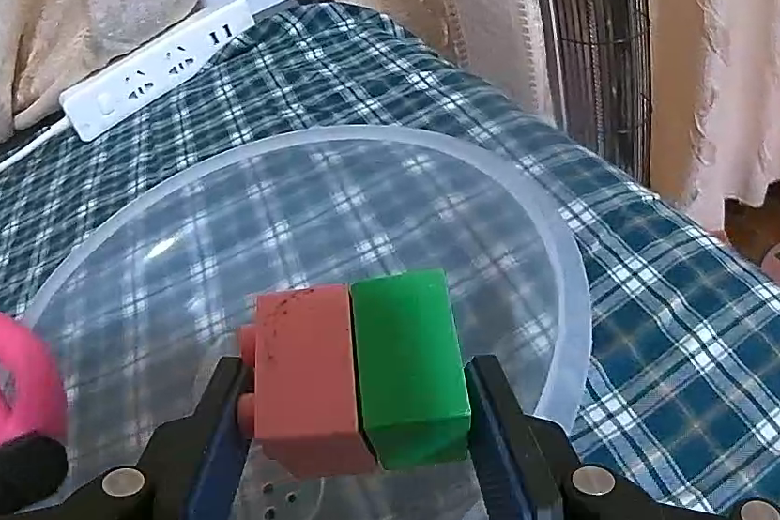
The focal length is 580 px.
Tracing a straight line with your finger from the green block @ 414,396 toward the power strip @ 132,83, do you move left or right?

Left

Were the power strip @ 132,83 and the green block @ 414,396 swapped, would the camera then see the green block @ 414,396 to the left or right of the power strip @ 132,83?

Left

